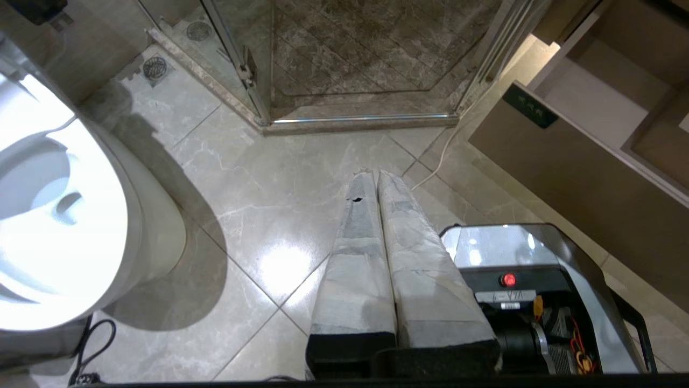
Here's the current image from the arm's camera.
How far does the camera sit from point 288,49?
About 1.178m
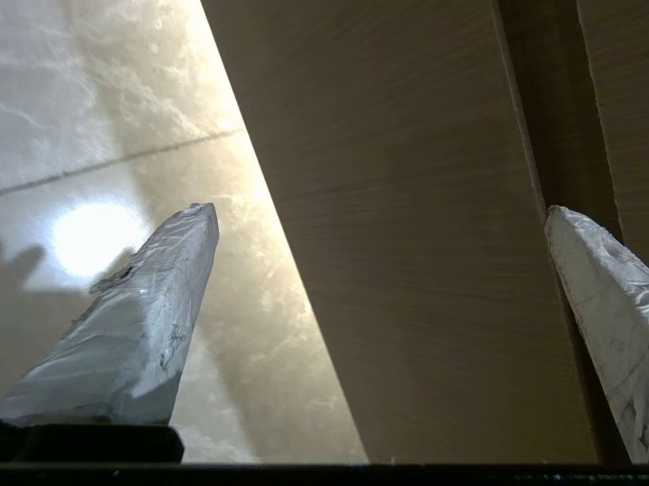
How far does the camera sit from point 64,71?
About 0.511m
